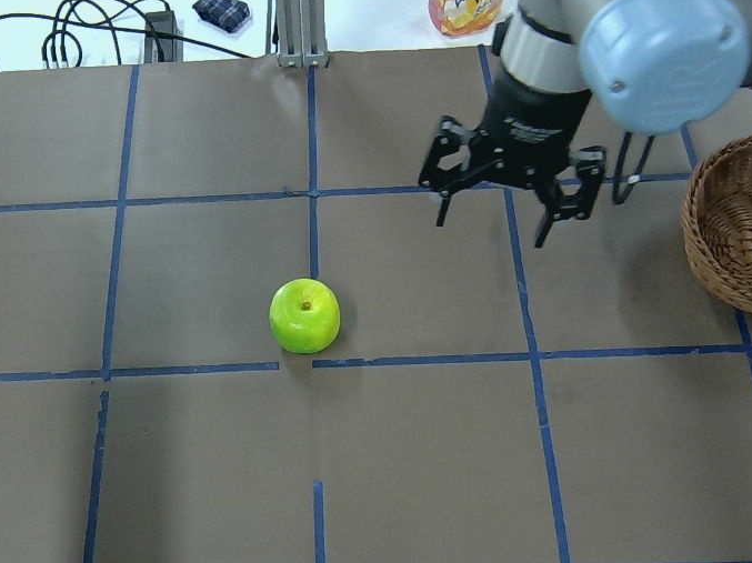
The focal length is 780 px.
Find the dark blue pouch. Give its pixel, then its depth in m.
(228, 13), 1.210 m
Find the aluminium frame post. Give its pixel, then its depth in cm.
(301, 37), 102.3 cm
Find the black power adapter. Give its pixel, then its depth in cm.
(163, 34), 117.9 cm
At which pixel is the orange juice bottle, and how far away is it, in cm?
(458, 7), 115.2 cm
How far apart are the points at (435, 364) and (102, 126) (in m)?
0.557
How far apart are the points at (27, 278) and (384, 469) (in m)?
0.495
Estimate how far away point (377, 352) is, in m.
0.888
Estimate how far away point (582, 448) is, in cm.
83.0
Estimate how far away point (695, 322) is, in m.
0.879
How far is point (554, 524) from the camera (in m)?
0.797
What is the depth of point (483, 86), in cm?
103.8
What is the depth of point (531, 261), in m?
0.928
